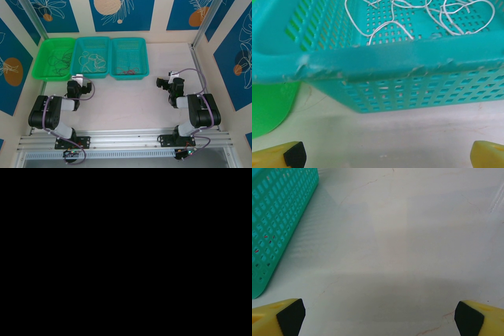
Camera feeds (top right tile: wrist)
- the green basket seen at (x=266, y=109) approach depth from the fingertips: 0.05 m
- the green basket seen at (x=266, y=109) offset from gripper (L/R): 0.10 m left
